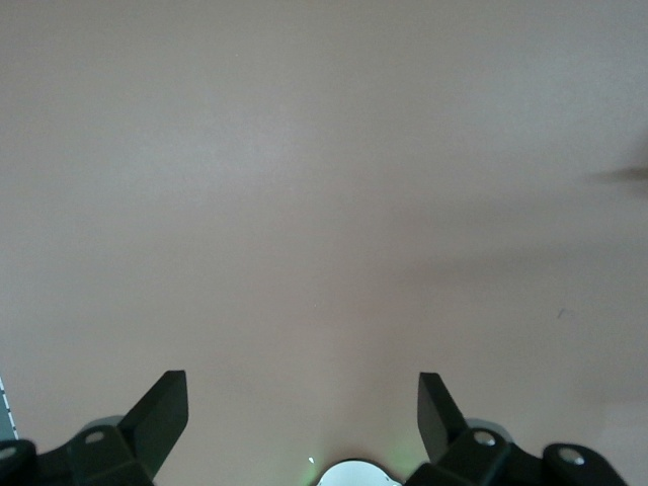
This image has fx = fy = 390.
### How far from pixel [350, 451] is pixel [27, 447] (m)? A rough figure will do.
0.72 metres.

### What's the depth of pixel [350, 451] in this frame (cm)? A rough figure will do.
73 centimetres.

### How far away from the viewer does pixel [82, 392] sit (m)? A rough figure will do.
0.74 metres.

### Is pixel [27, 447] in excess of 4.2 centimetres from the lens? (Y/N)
Y.

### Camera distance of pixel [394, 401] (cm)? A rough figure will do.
71 centimetres.

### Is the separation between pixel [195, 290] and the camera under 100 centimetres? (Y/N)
Y.

